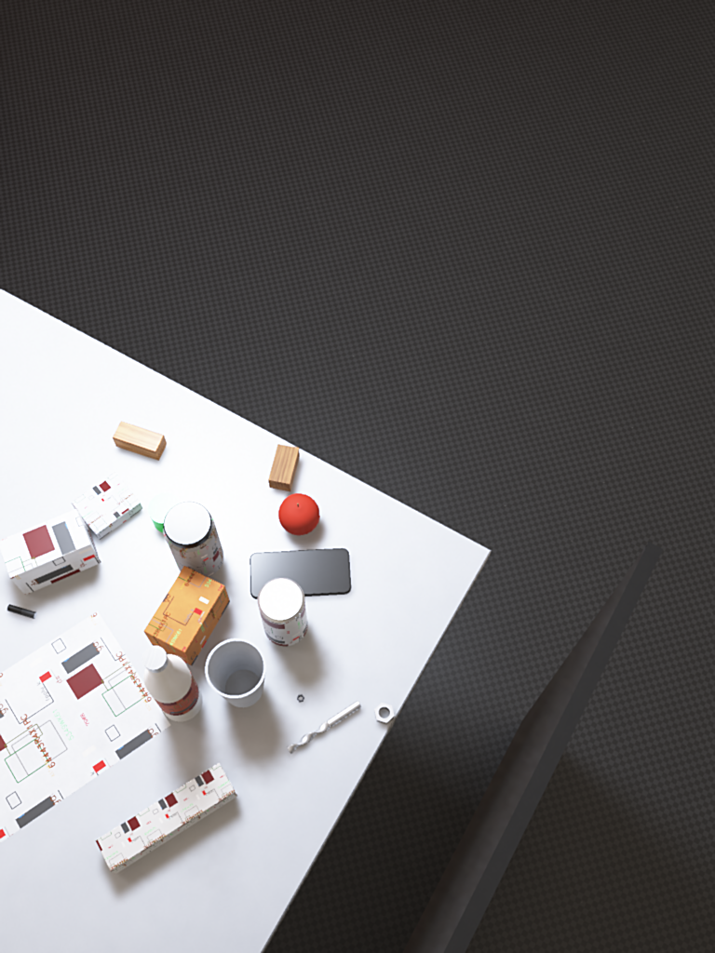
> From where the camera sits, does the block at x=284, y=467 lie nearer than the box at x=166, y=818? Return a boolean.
False
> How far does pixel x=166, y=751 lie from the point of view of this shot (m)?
Roughly 1.44 meters.
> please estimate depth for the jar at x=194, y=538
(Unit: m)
I'd say 1.43 meters.
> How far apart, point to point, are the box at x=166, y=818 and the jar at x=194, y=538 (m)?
0.38 meters
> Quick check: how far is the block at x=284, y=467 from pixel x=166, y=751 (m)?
approx 0.46 meters
